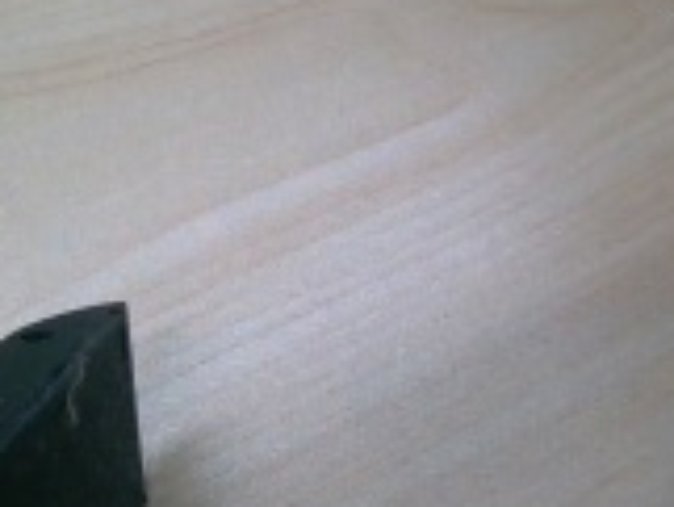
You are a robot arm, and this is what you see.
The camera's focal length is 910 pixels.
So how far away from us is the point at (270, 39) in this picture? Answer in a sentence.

The point at (270, 39) appears at a camera distance of 13.9 centimeters.

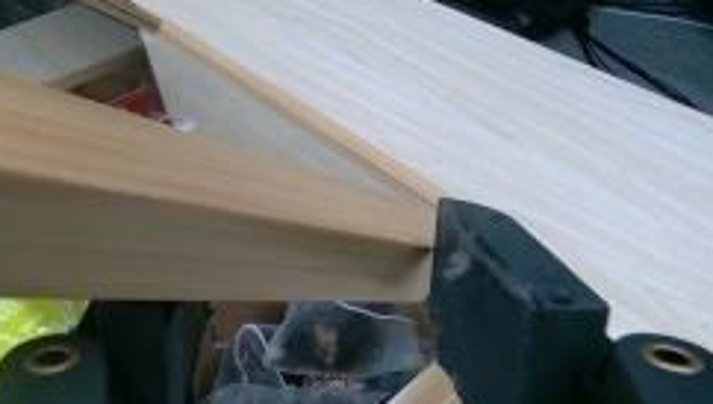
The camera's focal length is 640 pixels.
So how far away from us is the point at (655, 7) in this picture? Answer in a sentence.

The point at (655, 7) appears at a camera distance of 202.5 centimeters.

